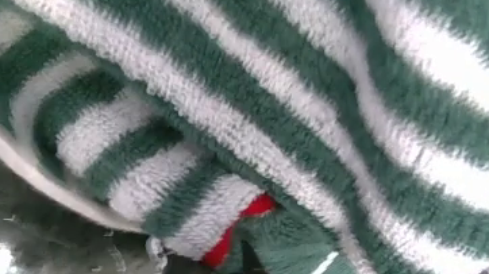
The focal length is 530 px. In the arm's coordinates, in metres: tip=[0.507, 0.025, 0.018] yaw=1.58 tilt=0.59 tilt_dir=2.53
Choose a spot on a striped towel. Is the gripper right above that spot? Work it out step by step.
Striped towel: pixel (359, 57)
Where the gripper would land: (214, 241)
Gap right in the picture: about 0.006 m
Gap up in the picture: about 0.061 m
Picture right, in the arm's axes = (cos(yaw), sin(yaw)) = (cos(1.58), sin(1.58)) = (-0.009, 1.000)
Picture up, in the arm's axes = (-sin(yaw), cos(yaw)) = (-1.000, -0.009)
Move = gap right * picture right + gap up * picture up = 0.006 * (-0.009, 1.000) + 0.061 * (-1.000, -0.009) = (-0.061, 0.005) m
Goal = tip + move = (0.507, 0.025) + (-0.061, 0.005) = (0.446, 0.030) m
Length of the move = sqrt((-0.061)^2 + 0.005^2) = 0.061 m
Lined up (within 0.02 m)? 0.061 >= 0.02, so no
